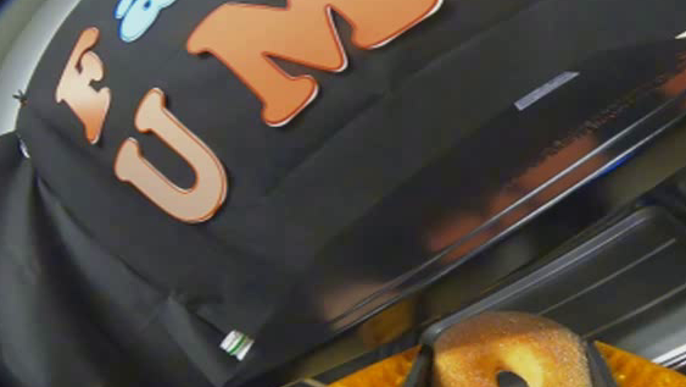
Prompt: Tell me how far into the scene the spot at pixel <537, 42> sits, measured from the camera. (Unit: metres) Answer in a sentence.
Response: The depth of the spot at pixel <537, 42> is 0.501 m.

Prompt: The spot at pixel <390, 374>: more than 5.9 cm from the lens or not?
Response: Yes.

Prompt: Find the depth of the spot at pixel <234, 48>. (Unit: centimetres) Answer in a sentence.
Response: In this image, the depth of the spot at pixel <234, 48> is roughly 66.5 cm.

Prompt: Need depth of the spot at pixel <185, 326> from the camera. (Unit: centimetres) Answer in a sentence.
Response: Relative to the camera, the spot at pixel <185, 326> sits at a depth of 96.6 cm.

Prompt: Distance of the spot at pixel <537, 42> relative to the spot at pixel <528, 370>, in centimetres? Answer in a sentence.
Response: The distance of the spot at pixel <528, 370> from the spot at pixel <537, 42> is about 55.3 cm.

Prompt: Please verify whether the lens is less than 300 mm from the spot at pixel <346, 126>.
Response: No.

